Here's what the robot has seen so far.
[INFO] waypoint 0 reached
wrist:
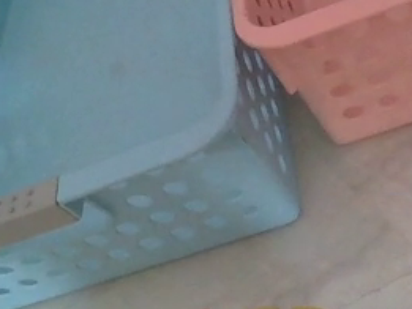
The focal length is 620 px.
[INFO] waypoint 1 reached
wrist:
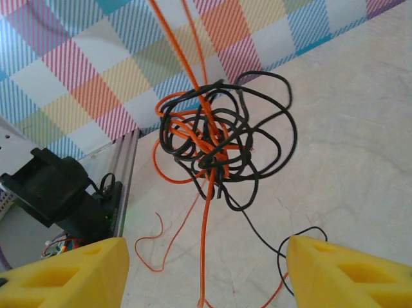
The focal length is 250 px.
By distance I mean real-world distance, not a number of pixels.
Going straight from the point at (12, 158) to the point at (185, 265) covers 255 mm.
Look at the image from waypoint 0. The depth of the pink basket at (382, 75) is 218 mm.
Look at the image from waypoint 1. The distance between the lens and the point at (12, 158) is 318 mm.
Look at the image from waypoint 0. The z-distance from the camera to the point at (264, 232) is 260 mm.
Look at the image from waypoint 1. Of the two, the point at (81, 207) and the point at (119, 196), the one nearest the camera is the point at (81, 207).
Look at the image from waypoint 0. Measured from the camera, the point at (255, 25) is 214 mm away.
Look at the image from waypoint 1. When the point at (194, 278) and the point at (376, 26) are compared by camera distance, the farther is the point at (376, 26).
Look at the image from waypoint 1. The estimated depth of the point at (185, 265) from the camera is 287 mm.
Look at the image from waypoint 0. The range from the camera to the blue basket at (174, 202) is 229 mm.
